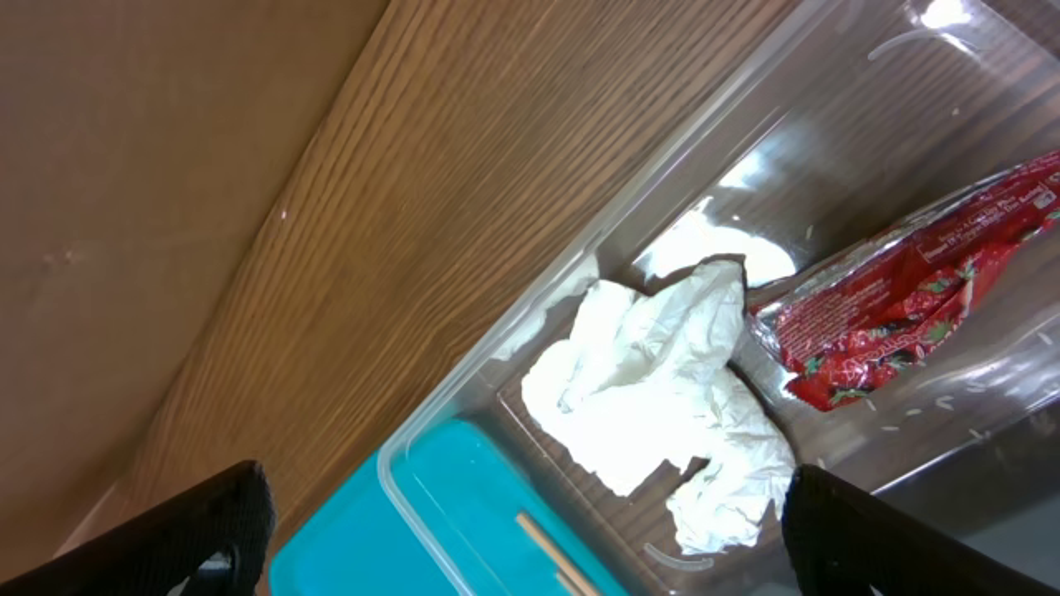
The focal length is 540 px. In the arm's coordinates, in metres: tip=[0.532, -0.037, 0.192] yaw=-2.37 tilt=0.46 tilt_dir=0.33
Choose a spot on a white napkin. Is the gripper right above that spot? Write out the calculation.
White napkin: at (635, 396)
Where the gripper would land: (681, 288)
Error right in the picture: about -0.016 m
Error up in the picture: about -0.052 m
Picture right, in the arm's axes = (cos(yaw), sin(yaw)) = (cos(-2.37), sin(-2.37)) = (-0.717, -0.697)
Picture up, in the arm's axes = (-sin(yaw), cos(yaw)) = (0.697, -0.717)
Move = error right * picture right + error up * picture up = -0.016 * (-0.717, -0.697) + (-0.052) * (0.697, -0.717) = (-0.025, 0.048) m
Target = tip + move = (0.532, -0.037) + (-0.025, 0.048) = (0.507, 0.011) m
Length of the move = sqrt((-0.025)^2 + 0.048^2) = 0.054 m
Lined up (within 0.02 m)? 0.054 >= 0.02, so no
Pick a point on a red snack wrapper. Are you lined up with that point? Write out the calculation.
Red snack wrapper: at (878, 305)
Where the gripper would land: (681, 288)
Error right in the picture: about 0.078 m
Error up in the picture: about 0.003 m
Picture right, in the arm's axes = (cos(yaw), sin(yaw)) = (cos(-2.37), sin(-2.37)) = (-0.717, -0.697)
Picture up, in the arm's axes = (-sin(yaw), cos(yaw)) = (0.697, -0.717)
Move = error right * picture right + error up * picture up = 0.078 * (-0.717, -0.697) + 0.003 * (0.697, -0.717) = (-0.054, -0.057) m
Target = tip + move = (0.532, -0.037) + (-0.054, -0.057) = (0.478, -0.094) m
Length of the move = sqrt((-0.054)^2 + (-0.057)^2) = 0.079 m
Lined up (within 0.02 m)? 0.079 >= 0.02, so no
